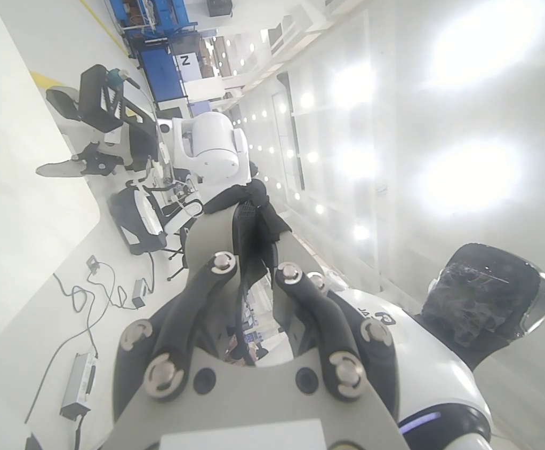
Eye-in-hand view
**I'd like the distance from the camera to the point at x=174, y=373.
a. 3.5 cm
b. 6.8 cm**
b

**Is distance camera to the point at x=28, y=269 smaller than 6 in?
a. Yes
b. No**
b

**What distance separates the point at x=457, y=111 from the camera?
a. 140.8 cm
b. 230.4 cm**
b

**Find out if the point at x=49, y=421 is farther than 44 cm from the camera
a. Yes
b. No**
a

